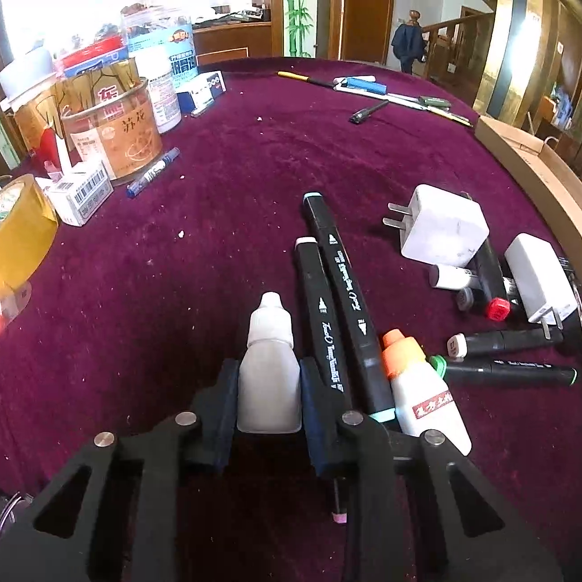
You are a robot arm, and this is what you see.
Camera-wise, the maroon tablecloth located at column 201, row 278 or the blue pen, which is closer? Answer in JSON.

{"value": "maroon tablecloth"}

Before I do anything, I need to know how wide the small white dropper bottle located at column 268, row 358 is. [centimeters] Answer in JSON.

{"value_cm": 2}

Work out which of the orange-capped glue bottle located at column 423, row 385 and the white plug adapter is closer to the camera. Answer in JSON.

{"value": "orange-capped glue bottle"}

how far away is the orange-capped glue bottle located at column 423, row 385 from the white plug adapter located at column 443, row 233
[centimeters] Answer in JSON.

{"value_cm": 9}

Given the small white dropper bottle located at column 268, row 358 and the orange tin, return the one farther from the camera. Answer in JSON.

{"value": "orange tin"}

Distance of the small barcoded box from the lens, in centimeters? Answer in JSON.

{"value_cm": 17}

